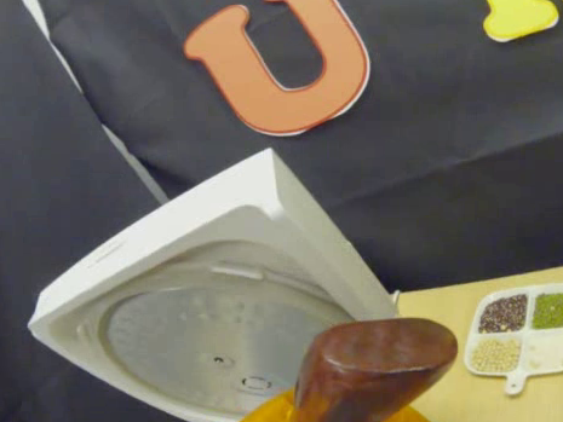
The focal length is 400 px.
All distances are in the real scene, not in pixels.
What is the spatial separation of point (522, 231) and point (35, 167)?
926mm

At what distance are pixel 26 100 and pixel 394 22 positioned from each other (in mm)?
714

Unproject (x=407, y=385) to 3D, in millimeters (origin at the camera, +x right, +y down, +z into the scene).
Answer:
(25, 40, 69)

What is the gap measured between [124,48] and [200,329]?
24.77 inches

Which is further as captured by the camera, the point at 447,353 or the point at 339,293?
the point at 339,293

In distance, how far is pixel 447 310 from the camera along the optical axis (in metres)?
0.562

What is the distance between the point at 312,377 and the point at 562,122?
0.585 meters

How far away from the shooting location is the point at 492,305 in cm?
50.1

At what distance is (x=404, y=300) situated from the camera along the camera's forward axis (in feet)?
2.138

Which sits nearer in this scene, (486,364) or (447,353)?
(447,353)

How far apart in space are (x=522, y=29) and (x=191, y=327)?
0.589 meters

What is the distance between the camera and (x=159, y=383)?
24.6 cm

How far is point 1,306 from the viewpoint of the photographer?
796mm

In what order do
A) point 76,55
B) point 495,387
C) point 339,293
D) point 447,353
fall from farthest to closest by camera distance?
1. point 76,55
2. point 495,387
3. point 339,293
4. point 447,353

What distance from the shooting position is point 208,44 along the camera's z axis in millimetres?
620

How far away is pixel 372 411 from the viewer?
76 millimetres

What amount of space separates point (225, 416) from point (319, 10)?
62.4 cm

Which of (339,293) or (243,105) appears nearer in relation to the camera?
(339,293)

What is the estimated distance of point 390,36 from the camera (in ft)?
1.746

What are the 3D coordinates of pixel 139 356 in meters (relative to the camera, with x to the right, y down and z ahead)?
(-0.093, 0.103, 0.226)

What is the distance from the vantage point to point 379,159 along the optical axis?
2.023 ft

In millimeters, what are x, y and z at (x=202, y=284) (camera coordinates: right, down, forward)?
(-37, 38, 176)

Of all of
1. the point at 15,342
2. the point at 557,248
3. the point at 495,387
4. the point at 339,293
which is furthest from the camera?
the point at 15,342
